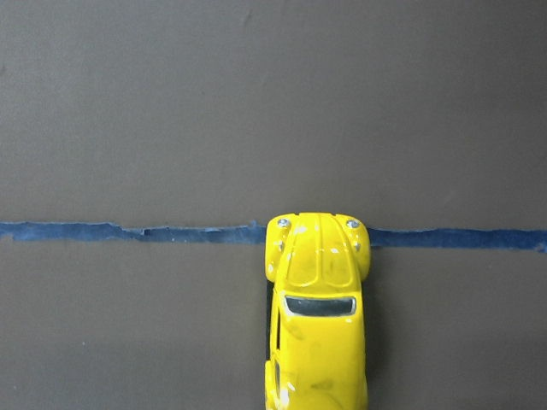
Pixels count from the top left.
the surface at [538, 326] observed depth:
19.8 cm
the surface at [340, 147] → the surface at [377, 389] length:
12.2 cm
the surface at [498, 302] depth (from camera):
19.8 cm
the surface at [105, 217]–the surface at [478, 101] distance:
19.4 cm
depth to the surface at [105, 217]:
19.9 cm
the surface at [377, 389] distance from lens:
19.9 cm
